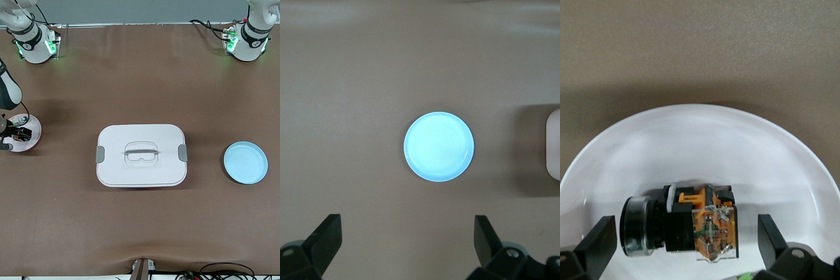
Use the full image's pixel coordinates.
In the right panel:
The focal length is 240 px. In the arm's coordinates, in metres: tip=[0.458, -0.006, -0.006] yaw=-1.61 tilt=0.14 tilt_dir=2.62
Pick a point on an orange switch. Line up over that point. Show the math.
Orange switch: at (682, 220)
Spot straight below the gripper: (686, 219)
Gap right in the image ≈ 0.002 m
Gap up in the image ≈ 0.017 m
Image right, in the arm's axes = (cos(yaw), sin(yaw)) = (cos(-1.61), sin(-1.61)) = (-0.039, -0.999)
Image up, in the arm's axes = (-sin(yaw), cos(yaw)) = (0.999, -0.039)
Move = gap right × image right + gap up × image up = 0.002 × (-0.039, -0.999) + 0.017 × (0.999, -0.039) = (0.017, -0.003) m
Target = tip + move = (0.458, -0.006) + (0.017, -0.003) = (0.475, -0.009) m
Length of the move = √(0.017² + (-0.003)²) = 0.017 m
Already lined up (within 0.02 m)? 0.017 < 0.02, so yes
